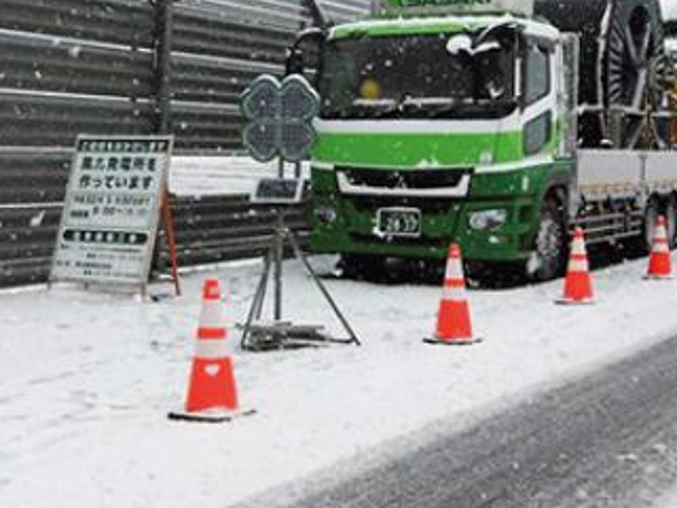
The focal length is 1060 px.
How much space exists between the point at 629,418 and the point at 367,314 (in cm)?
376

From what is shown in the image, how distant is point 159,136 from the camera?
10529 millimetres

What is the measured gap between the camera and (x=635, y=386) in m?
6.98

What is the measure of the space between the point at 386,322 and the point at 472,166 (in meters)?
2.37

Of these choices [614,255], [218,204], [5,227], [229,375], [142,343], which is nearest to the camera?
[229,375]

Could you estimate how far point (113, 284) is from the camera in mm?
9837

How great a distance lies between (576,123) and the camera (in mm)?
12843

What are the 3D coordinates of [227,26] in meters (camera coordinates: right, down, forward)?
(-1.34, -2.74, 12.55)

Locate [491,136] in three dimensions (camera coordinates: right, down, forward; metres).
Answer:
(1.53, -1.19, 10.78)

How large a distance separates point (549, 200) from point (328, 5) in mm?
4890

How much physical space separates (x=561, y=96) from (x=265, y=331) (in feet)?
18.3

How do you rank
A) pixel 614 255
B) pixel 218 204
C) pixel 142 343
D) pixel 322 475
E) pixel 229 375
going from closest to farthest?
pixel 322 475 < pixel 229 375 < pixel 142 343 < pixel 218 204 < pixel 614 255

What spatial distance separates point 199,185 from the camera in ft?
39.8

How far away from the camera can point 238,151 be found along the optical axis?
12.7m

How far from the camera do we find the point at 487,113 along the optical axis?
35.6 ft

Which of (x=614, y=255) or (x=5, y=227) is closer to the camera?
(x=5, y=227)

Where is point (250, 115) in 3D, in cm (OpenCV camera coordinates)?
(-70, -110, 832)

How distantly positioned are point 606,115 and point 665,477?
990 centimetres

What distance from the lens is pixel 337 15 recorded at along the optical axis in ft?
50.3

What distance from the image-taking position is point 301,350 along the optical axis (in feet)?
25.6

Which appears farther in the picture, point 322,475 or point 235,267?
point 235,267

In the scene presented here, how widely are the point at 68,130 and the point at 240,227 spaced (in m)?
2.98

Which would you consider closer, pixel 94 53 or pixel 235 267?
pixel 94 53
